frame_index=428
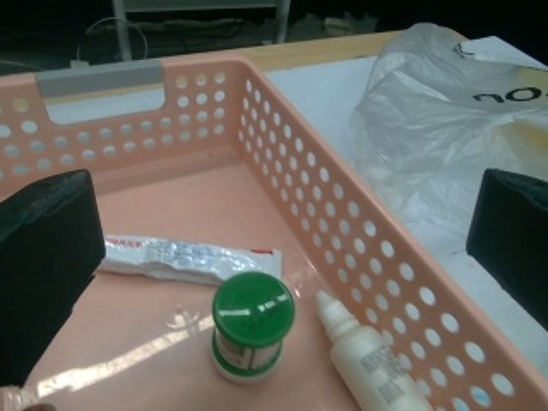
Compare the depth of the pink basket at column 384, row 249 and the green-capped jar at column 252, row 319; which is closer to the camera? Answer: The green-capped jar, it seems.
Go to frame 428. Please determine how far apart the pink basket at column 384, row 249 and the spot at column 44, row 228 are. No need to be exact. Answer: I'd say 17 cm.
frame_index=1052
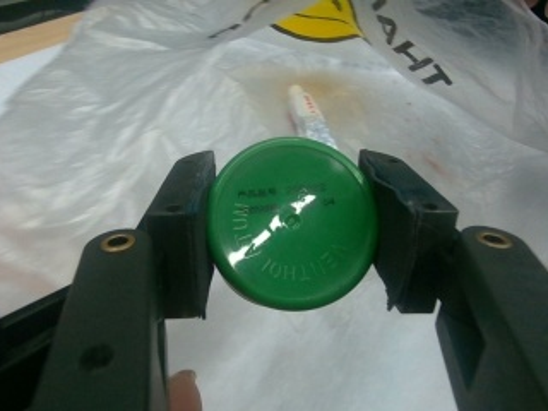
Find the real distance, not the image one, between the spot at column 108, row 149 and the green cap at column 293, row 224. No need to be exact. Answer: That's roughly 23 cm.
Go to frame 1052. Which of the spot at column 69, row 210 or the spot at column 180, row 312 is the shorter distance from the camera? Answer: Looks like the spot at column 180, row 312.
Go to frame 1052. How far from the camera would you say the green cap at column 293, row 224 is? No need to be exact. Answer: Looks like 9 cm.
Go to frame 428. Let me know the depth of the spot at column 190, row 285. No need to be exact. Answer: The spot at column 190, row 285 sits about 24 cm away.
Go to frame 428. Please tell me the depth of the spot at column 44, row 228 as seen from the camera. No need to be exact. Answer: It's about 6 cm away.
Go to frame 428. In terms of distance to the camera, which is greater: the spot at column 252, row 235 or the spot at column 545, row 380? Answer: That's the spot at column 252, row 235.
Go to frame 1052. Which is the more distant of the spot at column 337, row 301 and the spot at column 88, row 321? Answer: It would be the spot at column 337, row 301.
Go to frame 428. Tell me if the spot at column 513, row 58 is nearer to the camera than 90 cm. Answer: yep
